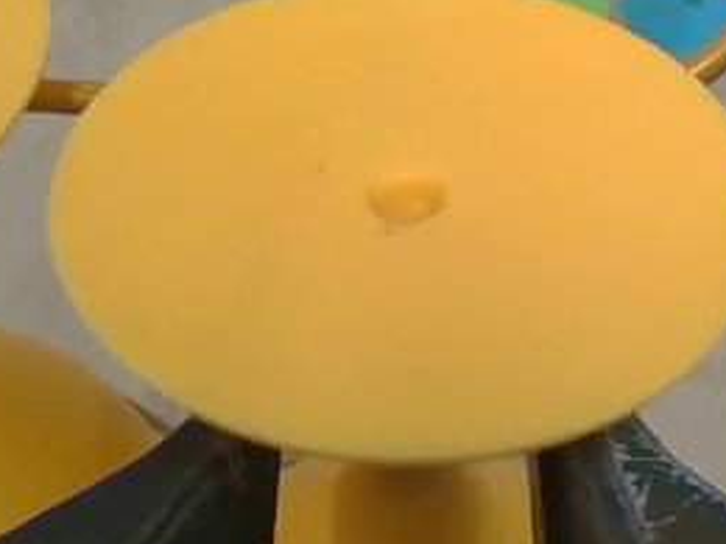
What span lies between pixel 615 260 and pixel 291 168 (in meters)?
0.033

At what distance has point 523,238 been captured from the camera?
111 mm

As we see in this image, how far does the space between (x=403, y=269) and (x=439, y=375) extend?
1.2 cm

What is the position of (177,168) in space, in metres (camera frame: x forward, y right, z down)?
(0.118, -0.018, -0.010)

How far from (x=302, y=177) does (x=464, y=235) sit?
0.017 metres

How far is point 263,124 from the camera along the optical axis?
0.123 metres

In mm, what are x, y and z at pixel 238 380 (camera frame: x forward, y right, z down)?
(101, -10, 9)

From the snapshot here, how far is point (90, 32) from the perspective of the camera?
0.626 m

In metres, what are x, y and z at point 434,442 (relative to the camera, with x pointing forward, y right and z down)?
(0.097, 0.006, 0.013)

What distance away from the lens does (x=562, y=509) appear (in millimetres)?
117

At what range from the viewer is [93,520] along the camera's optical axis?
0.099m

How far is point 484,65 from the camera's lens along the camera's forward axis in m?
0.129

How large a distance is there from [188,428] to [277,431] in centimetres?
2.5

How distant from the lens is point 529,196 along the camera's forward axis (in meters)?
0.115

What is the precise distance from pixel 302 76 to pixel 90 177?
2.5 centimetres

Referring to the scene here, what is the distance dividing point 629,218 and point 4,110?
0.225ft

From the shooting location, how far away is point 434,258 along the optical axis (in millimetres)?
110

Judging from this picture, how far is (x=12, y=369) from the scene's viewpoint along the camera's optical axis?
19.5 centimetres
